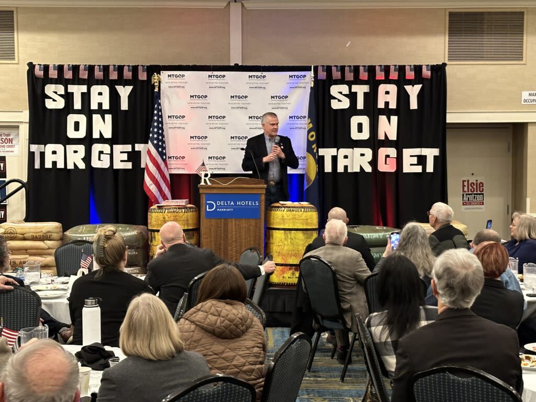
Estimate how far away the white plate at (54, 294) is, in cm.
475.4
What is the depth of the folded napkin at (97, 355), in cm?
293.8
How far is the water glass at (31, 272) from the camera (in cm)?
515.2
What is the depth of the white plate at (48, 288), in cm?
498.6
